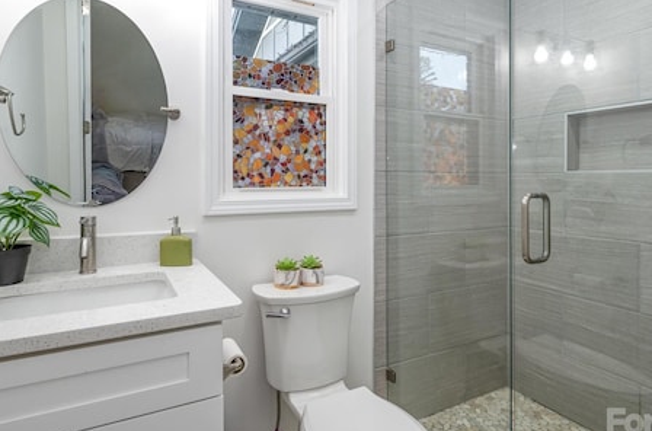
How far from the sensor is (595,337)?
1729 mm

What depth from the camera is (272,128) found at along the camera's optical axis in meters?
1.68

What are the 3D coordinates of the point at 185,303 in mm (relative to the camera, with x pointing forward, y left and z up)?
(969, 349, -214)

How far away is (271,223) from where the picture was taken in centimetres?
165

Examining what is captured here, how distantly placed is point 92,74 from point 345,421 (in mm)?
1411

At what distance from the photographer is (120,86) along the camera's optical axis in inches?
52.0

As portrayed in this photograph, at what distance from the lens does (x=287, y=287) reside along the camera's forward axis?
60.8 inches

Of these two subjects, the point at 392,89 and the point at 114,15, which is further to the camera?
the point at 392,89

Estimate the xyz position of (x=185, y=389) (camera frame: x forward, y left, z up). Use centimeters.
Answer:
(93, 33, -40)

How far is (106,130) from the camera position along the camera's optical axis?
1.32 metres

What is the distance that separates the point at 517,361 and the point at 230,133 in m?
1.53

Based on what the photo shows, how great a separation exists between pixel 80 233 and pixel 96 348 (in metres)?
0.56

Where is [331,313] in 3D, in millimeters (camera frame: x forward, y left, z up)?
(1548, -11, -366)

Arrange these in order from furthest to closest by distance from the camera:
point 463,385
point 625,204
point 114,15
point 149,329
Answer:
point 463,385 → point 625,204 → point 114,15 → point 149,329

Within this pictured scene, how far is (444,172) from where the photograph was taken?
6.01ft

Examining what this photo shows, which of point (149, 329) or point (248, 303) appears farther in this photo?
point (248, 303)

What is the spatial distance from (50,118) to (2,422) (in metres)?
0.92

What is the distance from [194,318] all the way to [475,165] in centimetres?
138

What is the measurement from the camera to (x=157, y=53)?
1.37 metres

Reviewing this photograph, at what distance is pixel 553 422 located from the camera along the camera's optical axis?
5.91 ft

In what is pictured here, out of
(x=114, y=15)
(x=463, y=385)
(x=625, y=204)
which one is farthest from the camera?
(x=463, y=385)

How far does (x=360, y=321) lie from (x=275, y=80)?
3.80ft

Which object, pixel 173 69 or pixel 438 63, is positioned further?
pixel 438 63
